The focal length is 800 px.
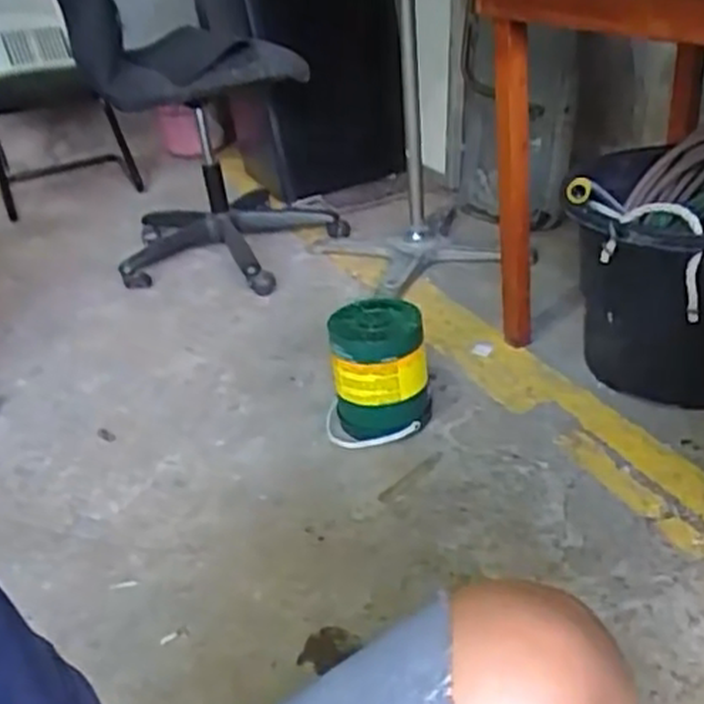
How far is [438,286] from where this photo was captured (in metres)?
1.888

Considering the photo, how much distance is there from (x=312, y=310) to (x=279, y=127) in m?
0.794

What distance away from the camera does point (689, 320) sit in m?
1.264

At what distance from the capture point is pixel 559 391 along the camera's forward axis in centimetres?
148.2

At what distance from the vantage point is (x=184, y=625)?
1.077 m

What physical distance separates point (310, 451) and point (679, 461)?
1.999ft

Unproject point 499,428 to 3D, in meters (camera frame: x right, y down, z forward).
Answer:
(0.263, 0.137, 1.408)

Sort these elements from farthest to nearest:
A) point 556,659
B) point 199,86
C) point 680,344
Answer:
point 199,86 > point 680,344 > point 556,659

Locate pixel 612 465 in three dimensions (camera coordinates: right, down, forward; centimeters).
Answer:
(42.0, 18.4, 127.1)

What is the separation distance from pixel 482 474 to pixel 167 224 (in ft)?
4.322

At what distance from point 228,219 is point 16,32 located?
972 millimetres

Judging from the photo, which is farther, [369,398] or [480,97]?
[480,97]

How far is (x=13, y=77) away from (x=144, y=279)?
0.935 meters

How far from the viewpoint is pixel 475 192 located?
2226mm

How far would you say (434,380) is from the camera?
1.523 metres

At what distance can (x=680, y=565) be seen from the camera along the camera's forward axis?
1.063m

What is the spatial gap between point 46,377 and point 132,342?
203mm

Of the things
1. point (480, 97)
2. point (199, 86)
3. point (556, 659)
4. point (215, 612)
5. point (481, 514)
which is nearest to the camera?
point (556, 659)

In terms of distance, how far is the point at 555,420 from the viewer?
4.589 ft

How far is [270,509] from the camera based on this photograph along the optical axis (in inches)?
50.61

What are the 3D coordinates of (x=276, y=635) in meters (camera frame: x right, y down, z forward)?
(-0.100, 0.376, 1.052)

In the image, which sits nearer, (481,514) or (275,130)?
(481,514)
